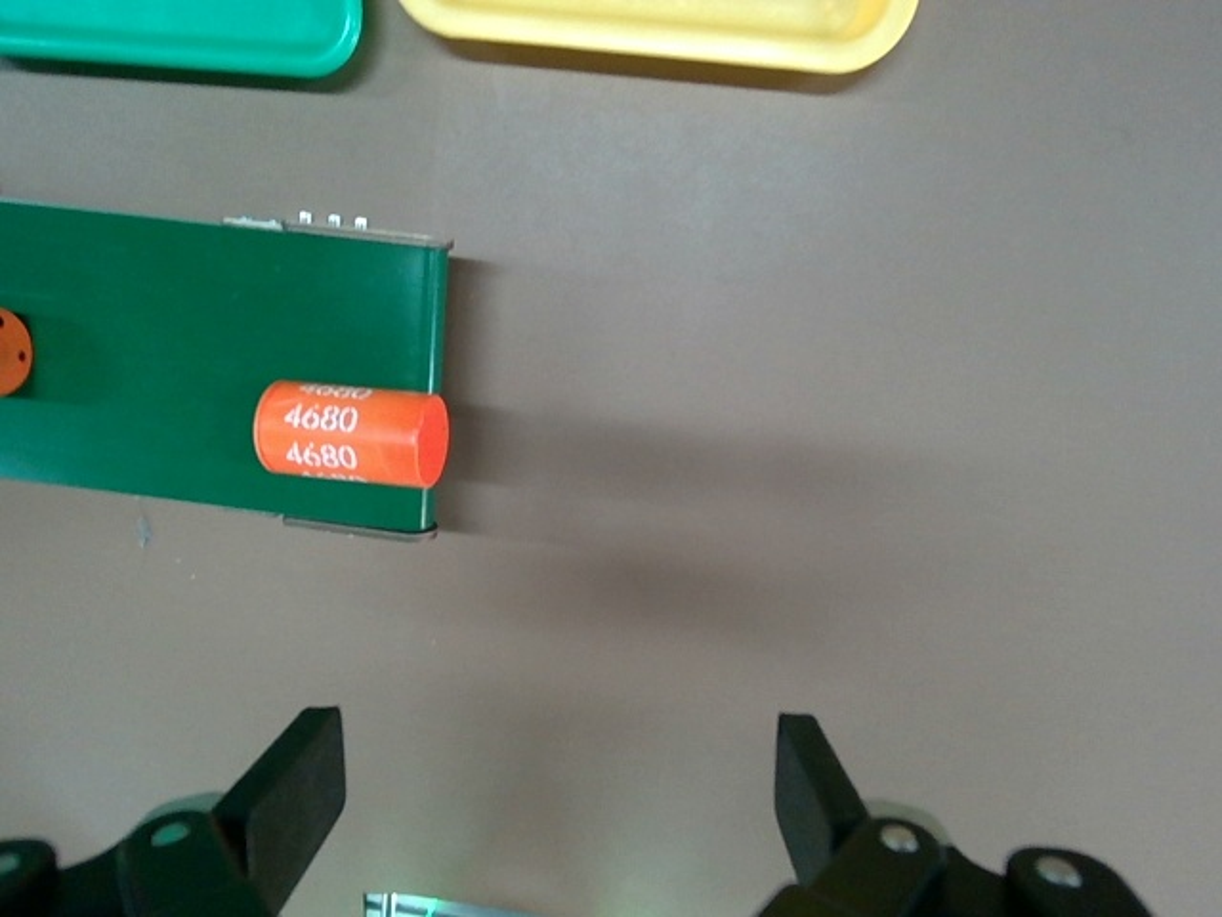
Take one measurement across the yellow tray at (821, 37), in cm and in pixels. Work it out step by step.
True span ≈ 22.9 cm
Edges: (443, 36), (902, 36)
Apparent span = 902 - 443 = 459 px
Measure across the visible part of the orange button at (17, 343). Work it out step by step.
True span ≈ 3.8 cm
Edges: (17, 318), (17, 390)
Apparent span = 390 - 318 = 72 px
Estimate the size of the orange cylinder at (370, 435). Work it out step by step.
True span ≈ 9.3 cm
Edges: (254, 426), (448, 442)
Apparent span = √((448 - 254)² + (442 - 426)²) = 195 px
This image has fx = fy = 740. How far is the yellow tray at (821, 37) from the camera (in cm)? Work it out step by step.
Distance = focal length · true span / apparent span = 740 · 22.9 / 459 = 36.9 cm
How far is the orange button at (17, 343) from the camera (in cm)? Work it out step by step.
Distance = focal length · true span / apparent span = 740 · 3.8 / 72 = 39.1 cm
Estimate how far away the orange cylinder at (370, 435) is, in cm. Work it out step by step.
Distance = focal length · true span / apparent span = 740 · 9.3 / 195 = 35.3 cm
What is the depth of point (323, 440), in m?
0.352
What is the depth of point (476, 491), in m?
0.461
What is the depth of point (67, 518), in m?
0.489
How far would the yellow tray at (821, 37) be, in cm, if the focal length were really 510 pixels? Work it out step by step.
Distance = focal length · true span / apparent span = 510 · 22.9 / 459 = 25.4 cm
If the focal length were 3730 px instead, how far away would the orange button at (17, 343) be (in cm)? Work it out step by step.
Distance = focal length · true span / apparent span = 3730 · 3.8 / 72 = 196.9 cm
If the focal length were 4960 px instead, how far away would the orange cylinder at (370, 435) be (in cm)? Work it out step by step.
Distance = focal length · true span / apparent span = 4960 · 9.3 / 195 = 236.6 cm
